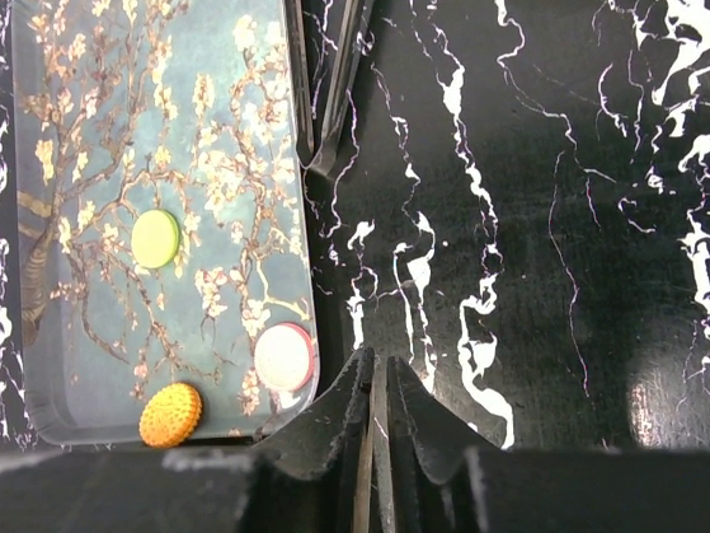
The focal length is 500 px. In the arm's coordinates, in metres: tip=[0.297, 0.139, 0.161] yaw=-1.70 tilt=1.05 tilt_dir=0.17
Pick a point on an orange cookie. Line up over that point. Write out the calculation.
Orange cookie: at (172, 414)
Going straight down, the gripper lands at: (498, 358)
Error right in the image ≈ -0.223 m
Error up in the image ≈ -0.037 m
Image right, in the arm's axes = (cos(yaw), sin(yaw)) = (cos(-1.70), sin(-1.70)) = (-0.129, -0.992)
Image up, in the arm's axes = (-sin(yaw), cos(yaw)) = (0.992, -0.129)
Move = error right × image right + error up × image up = -0.223 × (-0.129, -0.992) + (-0.037) × (0.992, -0.129) = (-0.008, 0.226) m
Target = tip + move = (0.297, 0.139) + (-0.008, 0.226) = (0.289, 0.365) m
Length of the move = √((-0.008)² + 0.226²) = 0.226 m
Lined up already (within 0.02 m)? 0.226 ≥ 0.02, so no
